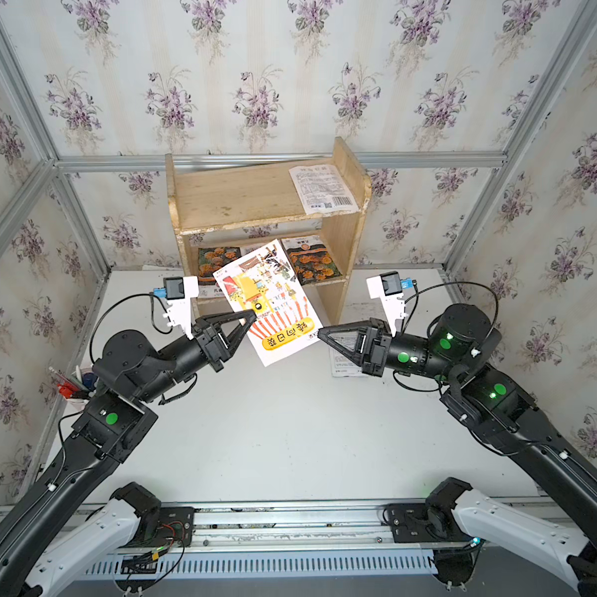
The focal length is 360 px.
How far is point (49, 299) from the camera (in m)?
0.971
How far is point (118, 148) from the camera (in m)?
0.948
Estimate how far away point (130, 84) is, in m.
0.841
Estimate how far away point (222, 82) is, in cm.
84.7
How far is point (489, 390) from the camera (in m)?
0.474
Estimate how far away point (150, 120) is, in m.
0.898
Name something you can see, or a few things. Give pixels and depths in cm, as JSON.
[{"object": "white barcode seed bag", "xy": [318, 187], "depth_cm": 78.2}]
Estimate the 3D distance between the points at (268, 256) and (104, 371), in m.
0.278
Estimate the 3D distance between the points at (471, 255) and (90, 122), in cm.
117.5
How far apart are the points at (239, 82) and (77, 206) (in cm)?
57.3
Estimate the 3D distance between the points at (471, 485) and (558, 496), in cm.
24.3
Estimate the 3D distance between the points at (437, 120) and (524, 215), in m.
0.339
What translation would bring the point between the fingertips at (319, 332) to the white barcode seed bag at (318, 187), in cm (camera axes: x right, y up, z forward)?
2.9, 29.4, 21.3
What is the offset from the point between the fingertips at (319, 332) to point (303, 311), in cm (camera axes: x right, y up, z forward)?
-2.5, 3.4, -0.4
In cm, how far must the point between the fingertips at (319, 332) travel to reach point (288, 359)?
6.6
